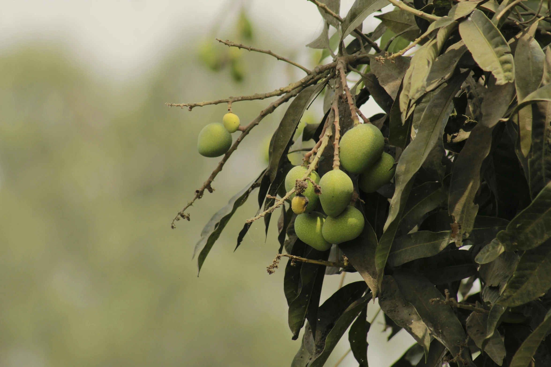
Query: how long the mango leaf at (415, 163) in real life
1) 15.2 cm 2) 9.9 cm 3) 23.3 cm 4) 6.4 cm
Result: 3
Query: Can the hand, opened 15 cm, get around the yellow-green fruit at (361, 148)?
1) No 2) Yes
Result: 2
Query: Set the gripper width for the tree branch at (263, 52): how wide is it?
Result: 0.5 cm
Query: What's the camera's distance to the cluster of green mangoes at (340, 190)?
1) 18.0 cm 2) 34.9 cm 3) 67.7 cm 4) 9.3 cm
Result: 3
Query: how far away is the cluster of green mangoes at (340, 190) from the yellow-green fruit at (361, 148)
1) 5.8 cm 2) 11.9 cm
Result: 1
